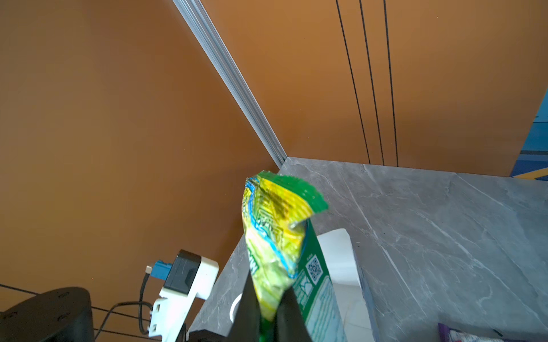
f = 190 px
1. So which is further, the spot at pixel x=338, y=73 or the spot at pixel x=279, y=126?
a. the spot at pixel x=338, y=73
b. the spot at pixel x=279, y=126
b.
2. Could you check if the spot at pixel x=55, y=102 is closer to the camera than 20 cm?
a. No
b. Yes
a.
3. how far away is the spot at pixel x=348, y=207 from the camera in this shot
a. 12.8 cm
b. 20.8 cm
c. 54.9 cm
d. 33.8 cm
c.
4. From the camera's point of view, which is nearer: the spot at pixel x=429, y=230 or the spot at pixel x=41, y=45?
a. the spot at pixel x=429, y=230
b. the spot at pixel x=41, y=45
b.
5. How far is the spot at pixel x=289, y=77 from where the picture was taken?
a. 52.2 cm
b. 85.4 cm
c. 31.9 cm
a.
